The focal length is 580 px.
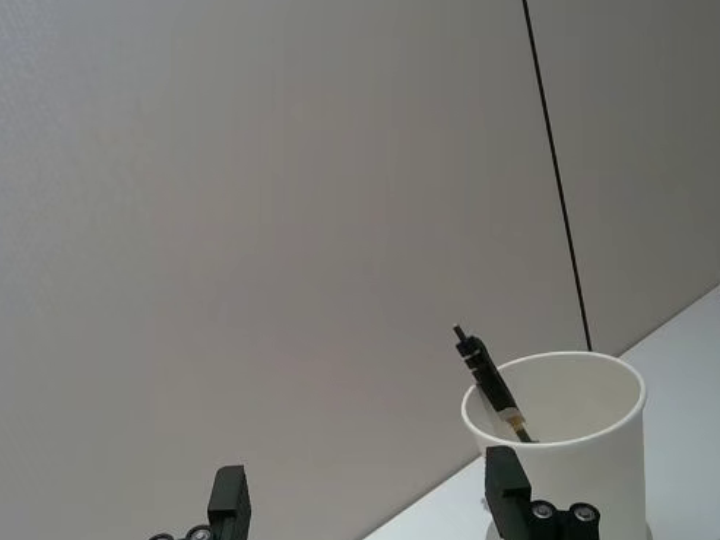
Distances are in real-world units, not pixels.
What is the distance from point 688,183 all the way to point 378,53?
1.165 ft

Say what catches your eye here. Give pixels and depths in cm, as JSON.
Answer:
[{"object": "pen holder", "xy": [561, 470], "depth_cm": 25.3}]

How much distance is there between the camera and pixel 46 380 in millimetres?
275

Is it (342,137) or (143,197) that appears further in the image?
(342,137)

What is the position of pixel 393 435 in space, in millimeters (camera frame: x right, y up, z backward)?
(23, -113, -391)

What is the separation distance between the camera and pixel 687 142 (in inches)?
21.28

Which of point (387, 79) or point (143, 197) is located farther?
point (387, 79)

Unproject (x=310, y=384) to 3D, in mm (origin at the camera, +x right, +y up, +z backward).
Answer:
(-31, -71, -354)

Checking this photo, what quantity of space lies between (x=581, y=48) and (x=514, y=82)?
0.255 feet

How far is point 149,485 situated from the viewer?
0.999 ft

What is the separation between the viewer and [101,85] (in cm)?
28.1

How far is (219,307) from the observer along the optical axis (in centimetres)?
32.0

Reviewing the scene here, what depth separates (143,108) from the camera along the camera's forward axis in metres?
0.292

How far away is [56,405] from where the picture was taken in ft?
0.912

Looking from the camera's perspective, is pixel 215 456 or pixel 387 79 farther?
pixel 387 79

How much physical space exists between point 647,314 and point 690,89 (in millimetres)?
209

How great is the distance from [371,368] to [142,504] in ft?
0.519

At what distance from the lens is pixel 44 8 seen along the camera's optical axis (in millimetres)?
266
